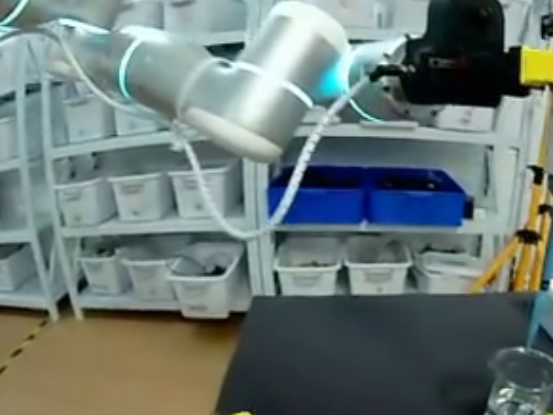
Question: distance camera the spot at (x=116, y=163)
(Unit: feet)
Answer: 7.6

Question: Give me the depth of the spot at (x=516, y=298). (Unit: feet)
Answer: 1.8

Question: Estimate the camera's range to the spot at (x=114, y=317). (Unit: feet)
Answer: 7.0

